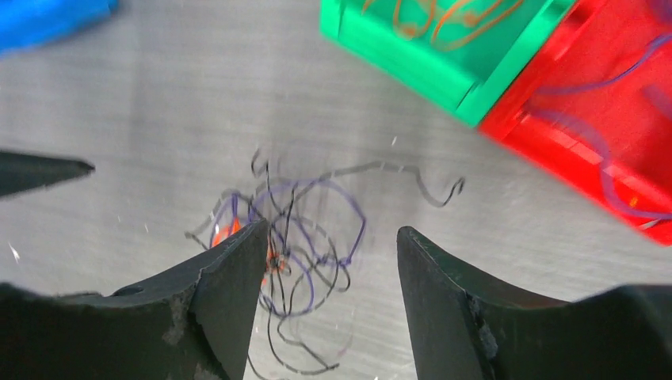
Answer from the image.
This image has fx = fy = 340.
1. Left/right offset of the blue plastic bin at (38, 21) with respect to the end effector (millimeters)?
left: 247
2. Along the gripper's forward direction, how far do the fingertips have left to the blue plastic bin (millimeters)?
206
